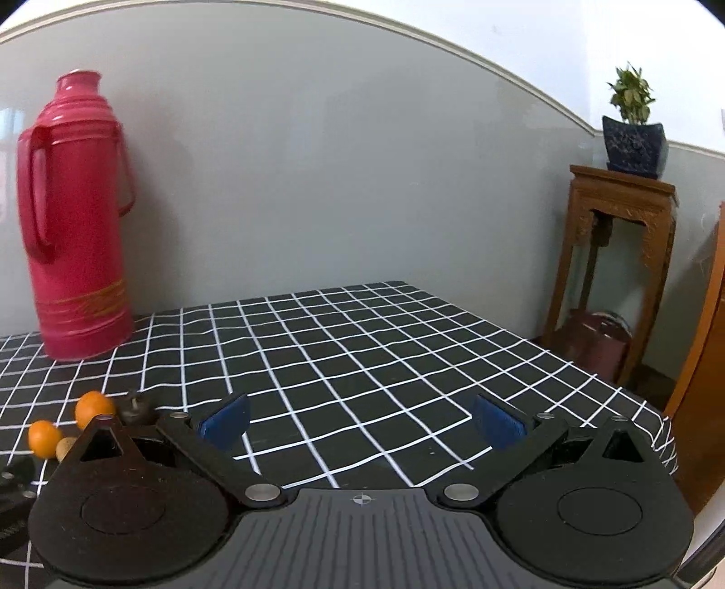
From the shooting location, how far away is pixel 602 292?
1.05m

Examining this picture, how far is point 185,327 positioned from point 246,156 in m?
0.29

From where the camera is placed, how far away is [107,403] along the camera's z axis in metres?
0.22

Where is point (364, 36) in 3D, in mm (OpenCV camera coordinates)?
(8, -536, 500)

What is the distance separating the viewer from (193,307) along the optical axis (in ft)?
1.66

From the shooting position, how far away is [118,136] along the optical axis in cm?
30.7

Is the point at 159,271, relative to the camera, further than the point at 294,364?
Yes

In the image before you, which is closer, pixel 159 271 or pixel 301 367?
pixel 301 367

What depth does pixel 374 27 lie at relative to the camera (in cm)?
49.9

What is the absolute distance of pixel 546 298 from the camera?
1047mm

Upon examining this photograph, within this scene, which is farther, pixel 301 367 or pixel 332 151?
pixel 332 151

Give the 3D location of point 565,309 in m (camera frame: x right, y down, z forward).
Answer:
(0.734, -0.010, 1.057)

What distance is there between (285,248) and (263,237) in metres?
0.04

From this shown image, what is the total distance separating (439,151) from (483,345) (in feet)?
1.49

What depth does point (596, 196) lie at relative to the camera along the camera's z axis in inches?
28.27

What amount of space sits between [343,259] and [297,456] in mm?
448

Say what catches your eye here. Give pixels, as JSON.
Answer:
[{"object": "wooden stand", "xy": [659, 235]}, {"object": "potted plant", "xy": [632, 123]}]

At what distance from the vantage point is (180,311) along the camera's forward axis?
489 mm
